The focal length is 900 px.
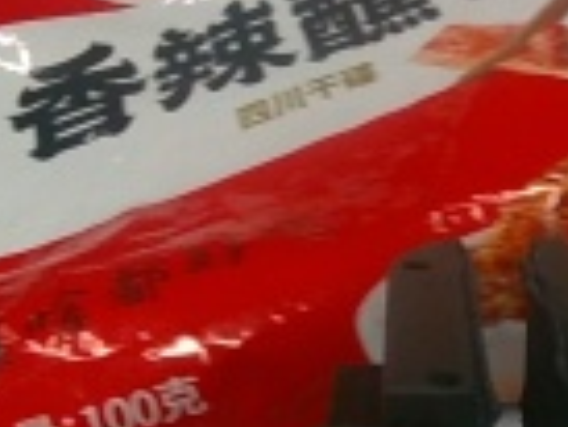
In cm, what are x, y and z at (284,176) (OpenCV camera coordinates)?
(0.1, -0.6, 14.7)

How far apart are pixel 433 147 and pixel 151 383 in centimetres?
5.5

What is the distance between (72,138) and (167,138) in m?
0.018

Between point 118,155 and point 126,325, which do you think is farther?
point 118,155

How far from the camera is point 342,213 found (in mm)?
136

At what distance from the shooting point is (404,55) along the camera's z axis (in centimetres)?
15.8

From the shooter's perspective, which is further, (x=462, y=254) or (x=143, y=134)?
(x=143, y=134)

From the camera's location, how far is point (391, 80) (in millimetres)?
155

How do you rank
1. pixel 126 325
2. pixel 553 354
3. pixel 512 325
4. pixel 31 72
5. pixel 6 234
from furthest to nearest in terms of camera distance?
pixel 31 72
pixel 6 234
pixel 126 325
pixel 512 325
pixel 553 354

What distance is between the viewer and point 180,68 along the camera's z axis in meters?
0.173

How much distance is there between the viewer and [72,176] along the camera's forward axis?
0.162 meters

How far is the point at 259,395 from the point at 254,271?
0.020 metres

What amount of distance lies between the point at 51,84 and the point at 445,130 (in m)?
0.078

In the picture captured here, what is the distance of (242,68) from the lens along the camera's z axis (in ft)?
0.550

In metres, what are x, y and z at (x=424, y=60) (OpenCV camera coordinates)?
(0.025, -0.027, 0.155)

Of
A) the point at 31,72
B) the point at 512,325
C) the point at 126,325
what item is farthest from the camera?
the point at 31,72

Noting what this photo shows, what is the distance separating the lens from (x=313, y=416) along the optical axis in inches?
4.49

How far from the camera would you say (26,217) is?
159mm

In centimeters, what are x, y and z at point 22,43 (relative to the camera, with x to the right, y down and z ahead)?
(-5.0, -3.3, 18.7)

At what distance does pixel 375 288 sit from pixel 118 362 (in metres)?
0.040

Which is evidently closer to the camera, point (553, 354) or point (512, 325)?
point (553, 354)

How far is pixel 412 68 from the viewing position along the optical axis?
6.10 inches

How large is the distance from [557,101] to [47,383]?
8.7 centimetres
